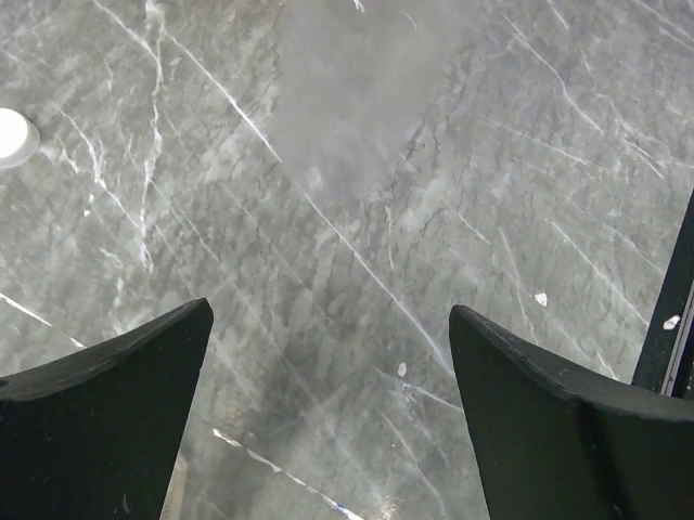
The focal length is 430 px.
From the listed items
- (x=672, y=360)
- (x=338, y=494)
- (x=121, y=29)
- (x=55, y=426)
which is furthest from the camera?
(x=121, y=29)

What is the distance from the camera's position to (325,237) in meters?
0.28

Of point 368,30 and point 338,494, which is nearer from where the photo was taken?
point 338,494

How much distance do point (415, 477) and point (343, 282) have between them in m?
0.12

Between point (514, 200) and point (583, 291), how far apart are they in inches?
3.06

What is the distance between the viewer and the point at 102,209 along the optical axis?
27.7 cm

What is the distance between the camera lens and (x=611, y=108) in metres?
0.34

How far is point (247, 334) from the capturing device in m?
0.26

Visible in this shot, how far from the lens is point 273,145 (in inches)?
11.84

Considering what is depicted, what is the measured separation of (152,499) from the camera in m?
0.11

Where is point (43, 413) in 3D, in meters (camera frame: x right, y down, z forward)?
(-0.050, 0.025, 0.069)

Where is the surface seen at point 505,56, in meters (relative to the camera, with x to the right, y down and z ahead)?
(0.130, -0.168, 0.342)

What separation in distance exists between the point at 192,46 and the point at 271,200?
0.14 m

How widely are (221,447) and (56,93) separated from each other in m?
0.27

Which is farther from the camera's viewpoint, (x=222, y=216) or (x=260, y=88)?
(x=260, y=88)

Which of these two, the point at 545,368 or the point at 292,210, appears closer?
the point at 545,368

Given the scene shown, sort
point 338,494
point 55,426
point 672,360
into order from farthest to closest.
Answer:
point 672,360
point 338,494
point 55,426

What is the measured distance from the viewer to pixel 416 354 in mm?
264

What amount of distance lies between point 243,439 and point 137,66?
27.4 centimetres

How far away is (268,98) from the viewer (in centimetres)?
31.3

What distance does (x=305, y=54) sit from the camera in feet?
1.07

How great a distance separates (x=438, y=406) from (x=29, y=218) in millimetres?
285

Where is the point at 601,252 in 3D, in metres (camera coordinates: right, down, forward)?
(0.179, -0.007, 0.295)
